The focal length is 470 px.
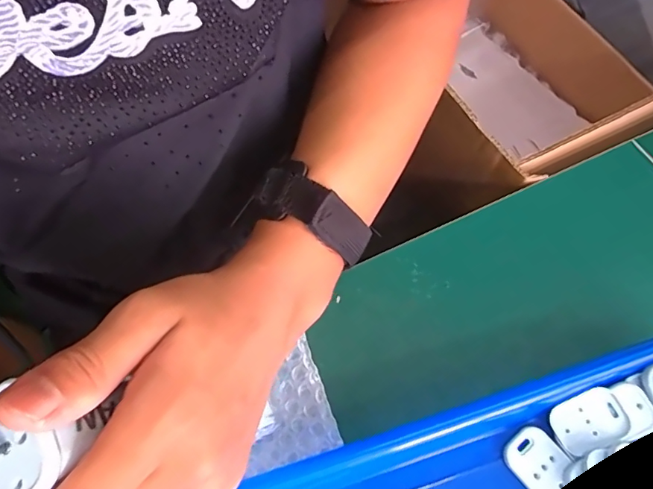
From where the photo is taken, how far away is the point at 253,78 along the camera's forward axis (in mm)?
247

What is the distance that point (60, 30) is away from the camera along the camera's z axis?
15.3cm

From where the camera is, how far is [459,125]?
0.40 meters

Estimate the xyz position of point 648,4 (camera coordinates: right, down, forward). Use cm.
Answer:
(46.4, -34.6, 67.7)

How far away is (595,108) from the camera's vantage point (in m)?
0.70

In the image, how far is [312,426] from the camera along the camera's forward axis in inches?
11.25

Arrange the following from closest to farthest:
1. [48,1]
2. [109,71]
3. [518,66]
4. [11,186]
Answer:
[48,1]
[109,71]
[11,186]
[518,66]

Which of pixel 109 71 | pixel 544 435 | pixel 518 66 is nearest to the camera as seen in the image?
pixel 109 71

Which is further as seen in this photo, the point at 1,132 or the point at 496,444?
the point at 496,444

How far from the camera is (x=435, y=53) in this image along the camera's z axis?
27.2 cm

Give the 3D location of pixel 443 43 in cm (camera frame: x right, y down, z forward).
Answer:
(6.8, -11.7, 27.4)

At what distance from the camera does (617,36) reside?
2.294 ft

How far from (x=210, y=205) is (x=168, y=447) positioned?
16.3 cm

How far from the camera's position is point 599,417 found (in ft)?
0.89

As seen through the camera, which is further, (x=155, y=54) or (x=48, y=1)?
(x=155, y=54)

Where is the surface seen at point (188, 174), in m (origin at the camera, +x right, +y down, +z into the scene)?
(-0.079, -0.040, 0.267)

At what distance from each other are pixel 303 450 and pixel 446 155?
0.898 ft

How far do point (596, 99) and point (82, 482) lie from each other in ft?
2.54

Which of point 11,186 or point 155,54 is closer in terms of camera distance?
point 155,54

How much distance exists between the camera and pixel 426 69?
0.27 m

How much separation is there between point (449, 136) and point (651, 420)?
0.835 ft

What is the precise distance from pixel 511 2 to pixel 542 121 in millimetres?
195

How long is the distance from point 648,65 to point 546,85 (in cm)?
13.6
